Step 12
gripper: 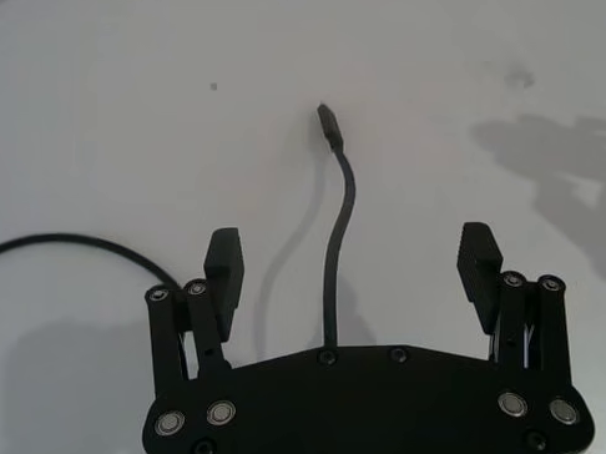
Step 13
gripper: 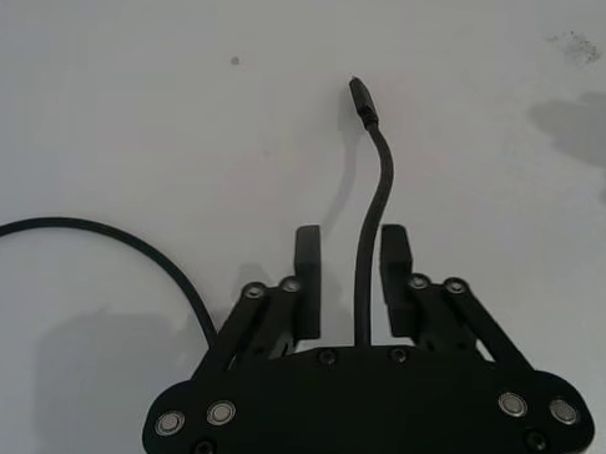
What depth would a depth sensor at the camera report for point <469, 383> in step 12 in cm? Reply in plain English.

The distance from the camera to point <469, 383> in step 12 is 10.6 centimeters.

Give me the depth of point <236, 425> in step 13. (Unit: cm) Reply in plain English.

The depth of point <236, 425> in step 13 is 10.3 centimeters.

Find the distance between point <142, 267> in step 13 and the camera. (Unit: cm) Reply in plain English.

From where the picture was taken, point <142, 267> in step 13 is about 26.2 centimeters away.

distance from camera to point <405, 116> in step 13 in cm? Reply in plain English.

The depth of point <405, 116> in step 13 is 28.6 centimeters.

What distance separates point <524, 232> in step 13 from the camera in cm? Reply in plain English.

In camera coordinates, point <524, 232> in step 13 has a depth of 24.8 centimeters.

